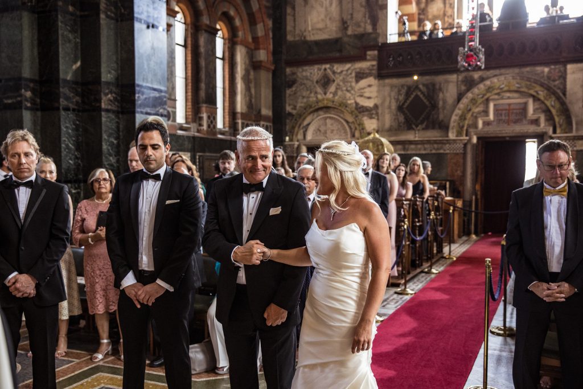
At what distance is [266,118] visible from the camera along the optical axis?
15.5m

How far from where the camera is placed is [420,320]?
5.96 m

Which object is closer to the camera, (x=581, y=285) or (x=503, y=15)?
(x=581, y=285)

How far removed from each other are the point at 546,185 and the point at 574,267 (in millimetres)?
572

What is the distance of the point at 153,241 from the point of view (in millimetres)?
3197

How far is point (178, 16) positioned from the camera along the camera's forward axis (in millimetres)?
12469

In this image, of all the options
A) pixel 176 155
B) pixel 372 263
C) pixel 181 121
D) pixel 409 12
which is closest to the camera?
pixel 372 263

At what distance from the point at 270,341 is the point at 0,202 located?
207 cm

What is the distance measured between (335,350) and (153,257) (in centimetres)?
130

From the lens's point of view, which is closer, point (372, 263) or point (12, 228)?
point (372, 263)

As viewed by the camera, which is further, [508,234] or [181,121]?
[181,121]

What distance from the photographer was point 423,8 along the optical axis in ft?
64.7

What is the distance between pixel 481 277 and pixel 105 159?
19.2ft

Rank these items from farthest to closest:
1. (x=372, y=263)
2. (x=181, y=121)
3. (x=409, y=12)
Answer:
(x=409, y=12)
(x=181, y=121)
(x=372, y=263)

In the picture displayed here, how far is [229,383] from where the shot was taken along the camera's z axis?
4160 millimetres

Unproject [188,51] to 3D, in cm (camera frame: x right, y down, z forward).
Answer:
(-250, -346, 1271)

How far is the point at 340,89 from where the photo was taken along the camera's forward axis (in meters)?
15.2

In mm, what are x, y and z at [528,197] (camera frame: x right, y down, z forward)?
(1609, 23, 3574)

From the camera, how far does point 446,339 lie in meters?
5.29

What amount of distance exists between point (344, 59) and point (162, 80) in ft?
29.4

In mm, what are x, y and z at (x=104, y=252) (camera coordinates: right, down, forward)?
(-1725, 536, 4848)

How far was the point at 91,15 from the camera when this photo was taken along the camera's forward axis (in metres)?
6.62

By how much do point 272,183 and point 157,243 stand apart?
0.86 metres
